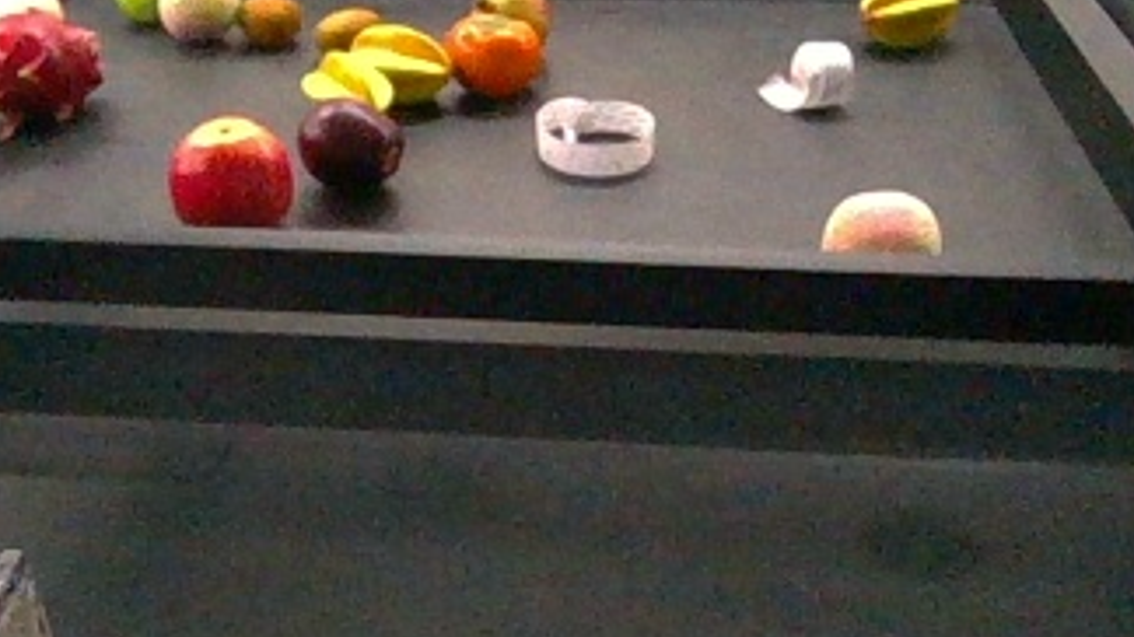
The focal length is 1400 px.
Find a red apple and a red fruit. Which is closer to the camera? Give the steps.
Red apple: at (232, 173), depth: about 103.0 cm
Red fruit: at (22, 68), depth: about 119.5 cm
Comparison: 103.0 < 119.5
Answer: red apple
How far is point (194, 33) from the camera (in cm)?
136.8
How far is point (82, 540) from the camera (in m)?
0.76
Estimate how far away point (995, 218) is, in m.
1.05
